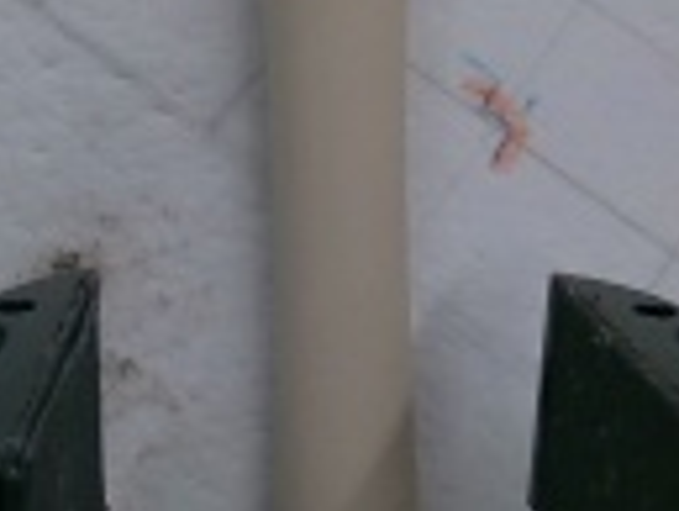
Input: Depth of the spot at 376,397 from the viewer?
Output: 11.8 centimetres.
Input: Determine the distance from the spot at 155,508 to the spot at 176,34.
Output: 5.1 centimetres.
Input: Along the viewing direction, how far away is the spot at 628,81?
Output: 13.4 centimetres.
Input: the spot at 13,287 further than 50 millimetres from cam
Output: Yes.
